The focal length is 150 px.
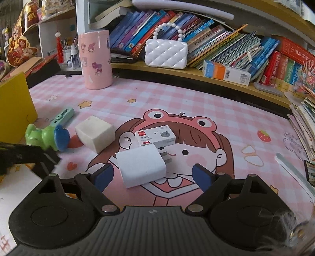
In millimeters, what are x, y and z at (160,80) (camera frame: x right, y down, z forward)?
(25, -157, 443)

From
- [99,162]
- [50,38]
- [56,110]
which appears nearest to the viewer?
[99,162]

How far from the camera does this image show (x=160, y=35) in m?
0.381

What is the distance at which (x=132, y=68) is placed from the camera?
44.1 cm

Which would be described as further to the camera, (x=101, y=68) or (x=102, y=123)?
(x=101, y=68)

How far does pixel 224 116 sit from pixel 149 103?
0.172m

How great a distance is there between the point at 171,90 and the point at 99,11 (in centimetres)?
43.5

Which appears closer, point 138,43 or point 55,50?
point 138,43

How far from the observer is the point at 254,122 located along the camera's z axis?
287 millimetres

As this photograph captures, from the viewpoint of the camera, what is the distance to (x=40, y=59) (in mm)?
486

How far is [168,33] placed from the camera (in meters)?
0.373

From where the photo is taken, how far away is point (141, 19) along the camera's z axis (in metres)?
0.391

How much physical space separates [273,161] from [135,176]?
24.1cm

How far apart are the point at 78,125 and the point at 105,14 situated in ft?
1.430

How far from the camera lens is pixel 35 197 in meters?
0.050

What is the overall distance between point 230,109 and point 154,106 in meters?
0.186

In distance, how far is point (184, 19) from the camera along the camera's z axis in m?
0.353

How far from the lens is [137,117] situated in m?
0.280

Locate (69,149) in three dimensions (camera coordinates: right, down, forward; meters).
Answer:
(-0.134, 0.030, 0.207)

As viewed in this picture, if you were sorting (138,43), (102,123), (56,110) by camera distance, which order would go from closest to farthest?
(102,123), (56,110), (138,43)

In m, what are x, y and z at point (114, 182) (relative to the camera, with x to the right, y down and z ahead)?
(-0.047, 0.065, 0.170)

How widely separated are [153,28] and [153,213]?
0.513 meters

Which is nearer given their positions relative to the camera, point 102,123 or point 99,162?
point 99,162
